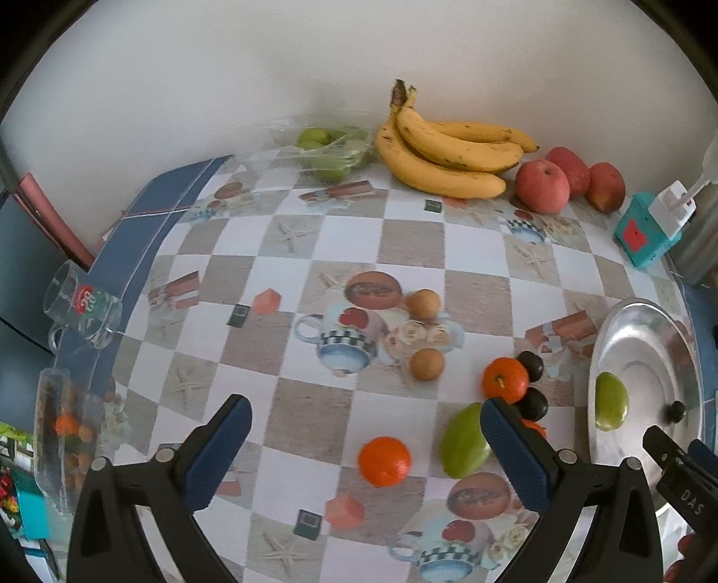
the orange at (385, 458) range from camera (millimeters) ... 160
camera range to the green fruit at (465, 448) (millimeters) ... 157
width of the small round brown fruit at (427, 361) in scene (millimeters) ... 26
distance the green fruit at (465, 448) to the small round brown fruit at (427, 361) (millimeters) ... 69
